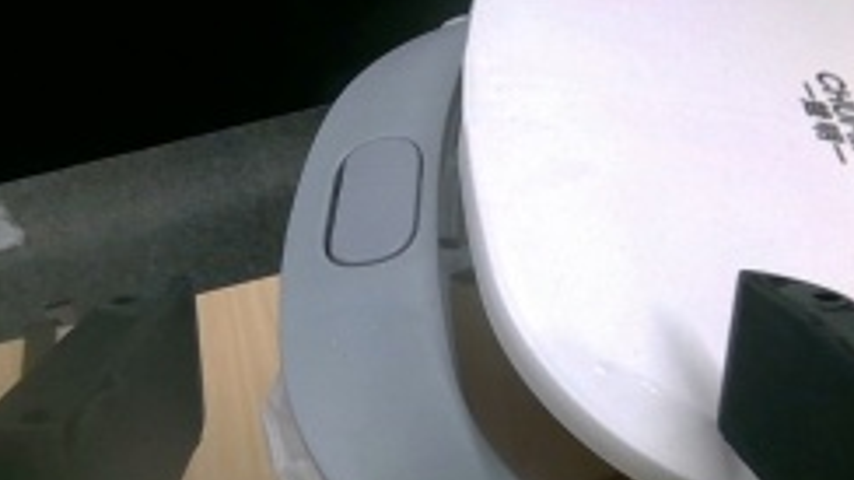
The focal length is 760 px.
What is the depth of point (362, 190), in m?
0.176
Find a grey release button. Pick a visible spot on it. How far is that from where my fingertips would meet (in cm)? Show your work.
Where the fingertips would meet: pixel (453, 331), depth ≈ 11.2 cm
Grey release button: pixel (376, 187), depth ≈ 17.5 cm
Ahead = object depth - fingertip depth = 17.5 - 11.2 = 6.3 cm
Right of the fingertips ≈ -1.3 cm
Down from the fingertips ≈ -2.8 cm
Straight-line distance = √(ahead² + right² + down²) = √(6.3² + (-1.3)² + (-2.8)²) = 7.0 cm
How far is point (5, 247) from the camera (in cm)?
149.4
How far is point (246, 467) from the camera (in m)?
0.410
